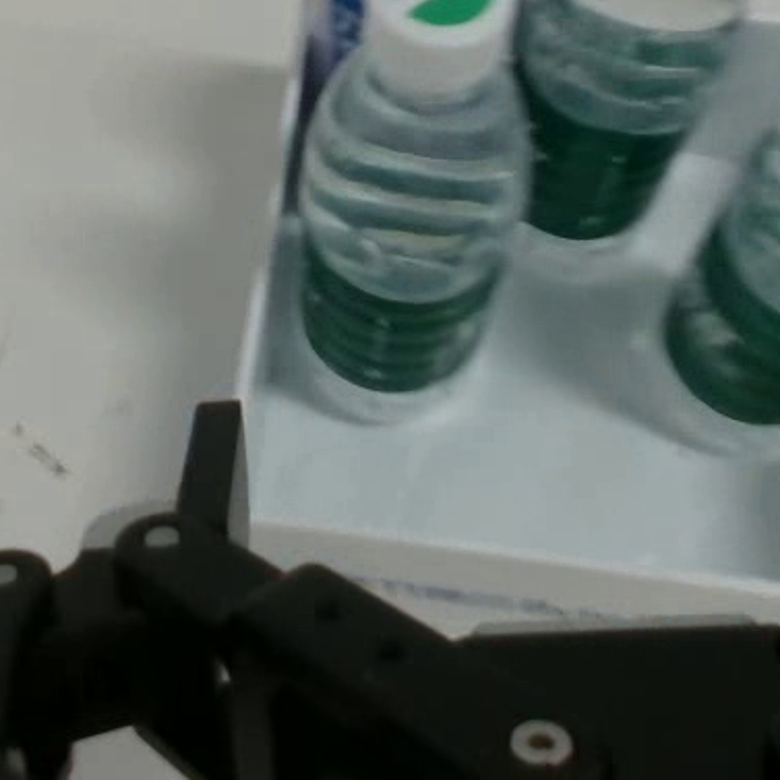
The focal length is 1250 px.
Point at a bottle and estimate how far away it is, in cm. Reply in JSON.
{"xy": [418, 150], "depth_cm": 29.7}
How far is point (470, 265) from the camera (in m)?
0.330
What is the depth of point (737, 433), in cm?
40.3
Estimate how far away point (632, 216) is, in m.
0.415
